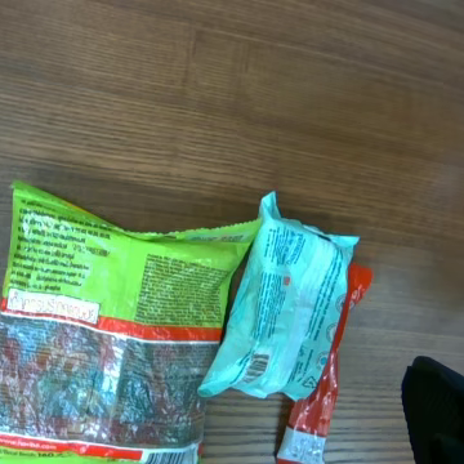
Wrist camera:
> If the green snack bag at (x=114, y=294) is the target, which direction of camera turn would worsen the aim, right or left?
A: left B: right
B
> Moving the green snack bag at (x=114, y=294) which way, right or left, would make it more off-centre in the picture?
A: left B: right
A
